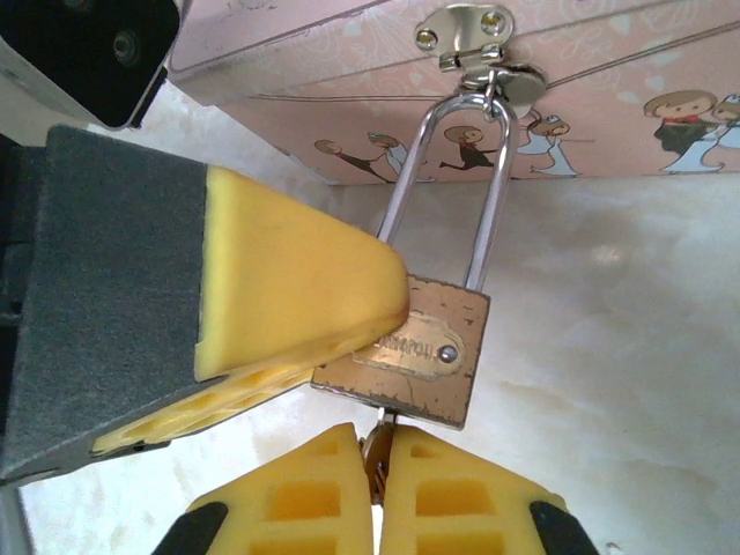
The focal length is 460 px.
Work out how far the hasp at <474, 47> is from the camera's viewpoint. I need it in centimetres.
10.0 cm.

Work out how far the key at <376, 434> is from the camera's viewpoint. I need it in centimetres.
8.7 cm.

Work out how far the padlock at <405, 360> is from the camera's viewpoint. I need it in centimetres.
8.3 cm.

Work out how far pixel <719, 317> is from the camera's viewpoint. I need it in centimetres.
11.8 cm.

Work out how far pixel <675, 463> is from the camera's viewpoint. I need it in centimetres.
11.4 cm.

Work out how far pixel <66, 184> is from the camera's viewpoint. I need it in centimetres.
7.6 cm.

